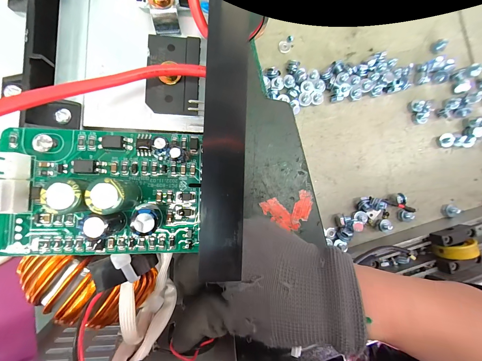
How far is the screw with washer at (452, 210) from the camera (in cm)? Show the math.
Opposite edges: (440, 210), (461, 210)
Physical size ~ 3.2 cm
Apparent size = 461 - 440 = 21 px
Focal length ~ 220 px
Depth = focal length * physical size / apparent size = 220 * 3.2 / 21 = 33.5 cm
